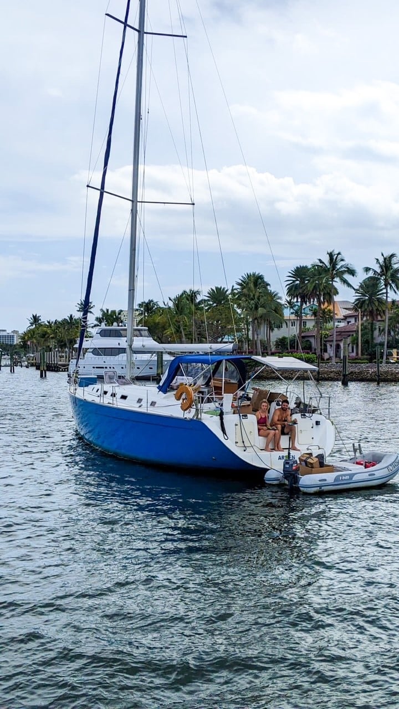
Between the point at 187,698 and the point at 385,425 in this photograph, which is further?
the point at 385,425

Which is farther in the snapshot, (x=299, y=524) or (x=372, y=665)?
(x=299, y=524)

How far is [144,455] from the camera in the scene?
18375 millimetres

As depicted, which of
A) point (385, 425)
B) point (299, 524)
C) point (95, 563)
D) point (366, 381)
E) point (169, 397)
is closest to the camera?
point (95, 563)

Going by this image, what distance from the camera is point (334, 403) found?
144 ft

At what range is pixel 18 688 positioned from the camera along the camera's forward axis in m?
7.22

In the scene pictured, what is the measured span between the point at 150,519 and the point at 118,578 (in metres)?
3.42

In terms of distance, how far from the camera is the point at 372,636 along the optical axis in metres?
8.36

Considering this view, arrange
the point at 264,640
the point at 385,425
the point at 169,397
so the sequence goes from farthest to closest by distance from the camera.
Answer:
the point at 385,425 → the point at 169,397 → the point at 264,640

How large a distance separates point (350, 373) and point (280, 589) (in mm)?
67885

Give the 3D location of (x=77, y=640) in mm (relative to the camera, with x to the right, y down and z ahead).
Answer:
(-1545, 3635, 8258)

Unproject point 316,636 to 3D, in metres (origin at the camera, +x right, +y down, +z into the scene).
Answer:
(1.51, 3.63, 8.36)

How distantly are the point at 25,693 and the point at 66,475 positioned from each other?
38.4 ft

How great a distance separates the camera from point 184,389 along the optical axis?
16.9m

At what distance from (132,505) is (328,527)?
14.7 ft

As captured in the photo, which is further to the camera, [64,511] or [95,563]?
[64,511]

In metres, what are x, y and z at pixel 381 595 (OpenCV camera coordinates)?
(2.72, 3.60, 9.71)

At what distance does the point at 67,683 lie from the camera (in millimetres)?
7301

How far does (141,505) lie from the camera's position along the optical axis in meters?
14.8

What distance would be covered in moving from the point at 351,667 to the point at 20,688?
3781 mm

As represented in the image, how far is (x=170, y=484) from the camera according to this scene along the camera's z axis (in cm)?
1667

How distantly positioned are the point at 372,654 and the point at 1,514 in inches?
359

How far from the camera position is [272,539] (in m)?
12.3
